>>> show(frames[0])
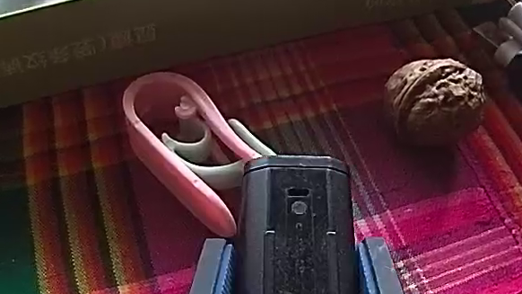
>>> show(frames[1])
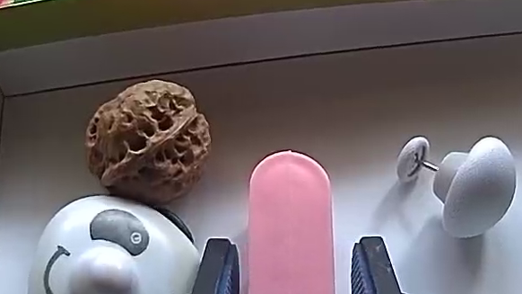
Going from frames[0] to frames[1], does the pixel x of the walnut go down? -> Yes.
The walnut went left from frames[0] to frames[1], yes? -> Yes.
